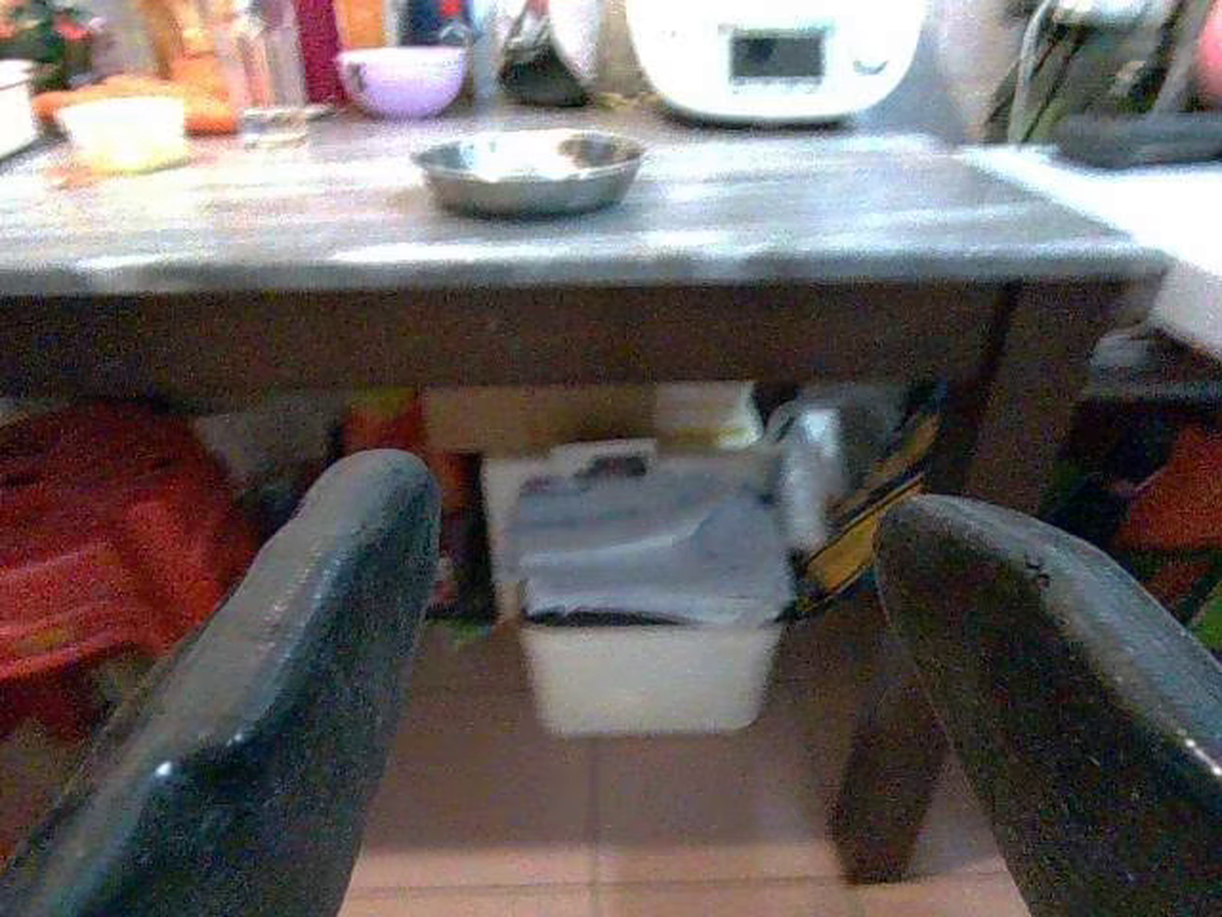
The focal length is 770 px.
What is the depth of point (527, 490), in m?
1.003
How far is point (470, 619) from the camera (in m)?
1.182
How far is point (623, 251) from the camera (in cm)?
42.6
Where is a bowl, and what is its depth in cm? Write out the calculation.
Location: (388, 81)
Edges: (342, 82), (463, 82)
Apparent span = 463 − 342 = 121 px
Real span ≈ 12.7 cm
Depth = focal length × real span ÷ apparent span = 770 × 12.7 ÷ 121 = 80.8 cm
